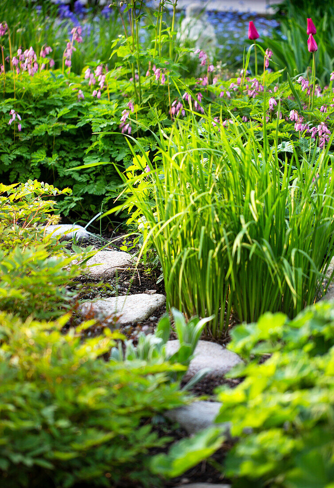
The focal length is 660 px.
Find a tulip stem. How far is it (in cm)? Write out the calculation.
Pixel: (313, 79)
Endpoints: (312, 111), (314, 53)
Span in pixels = √((314 - 312)² + (111 - 53)²) = 58 px
Real span ≈ 25.5 cm
Distance = focal length × real span / span in pixels = 660 × 25.5 / 58 = 290.2 cm
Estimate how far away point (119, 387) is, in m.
1.890
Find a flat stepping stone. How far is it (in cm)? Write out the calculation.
Pixel: (126, 307)
Endpoints: (80, 310), (164, 303)
Span in pixels = √((164 - 80)² + (310 - 303)²) = 84 px
Real span ≈ 32.9 cm
Distance = focal length × real span / span in pixels = 660 × 32.9 / 84 = 258.5 cm
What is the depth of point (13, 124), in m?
3.627
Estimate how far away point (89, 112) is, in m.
3.620
